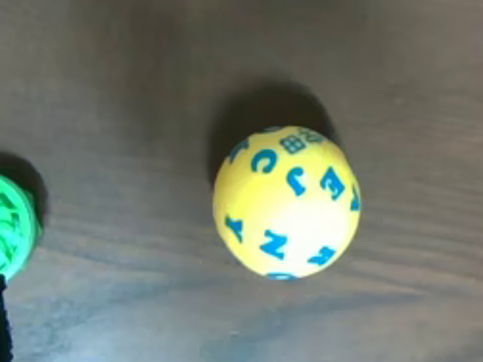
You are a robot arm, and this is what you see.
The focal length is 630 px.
I'm curious how wide the yellow ball is.

About 6.2 centimetres

